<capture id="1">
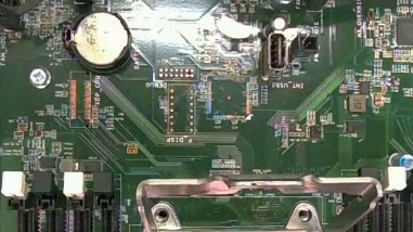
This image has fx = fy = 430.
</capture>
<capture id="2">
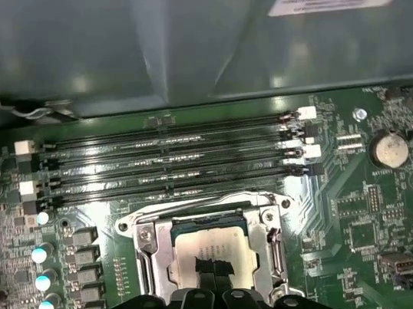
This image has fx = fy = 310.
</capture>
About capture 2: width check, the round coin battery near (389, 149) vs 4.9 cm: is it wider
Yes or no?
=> no
